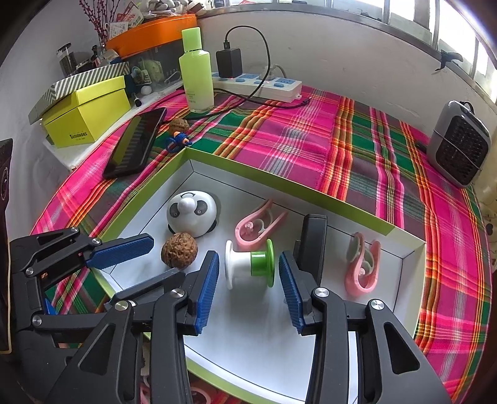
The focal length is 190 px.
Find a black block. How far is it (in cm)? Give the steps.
Pixel: (313, 241)
Edge pixels: (298, 246), (325, 250)
Apparent size = √((325 − 298)² + (250 − 246)²) = 27 px
True size ≈ 1.8 cm
Depth = focal length × true size / apparent size = 190 × 1.8 / 27 = 12.7 cm
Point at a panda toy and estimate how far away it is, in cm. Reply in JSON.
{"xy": [191, 212], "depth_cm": 15.1}
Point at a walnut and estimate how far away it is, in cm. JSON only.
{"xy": [179, 254], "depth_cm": 12.9}
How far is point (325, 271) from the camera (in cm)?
13.5
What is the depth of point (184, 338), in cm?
11.1
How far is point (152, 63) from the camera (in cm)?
34.7
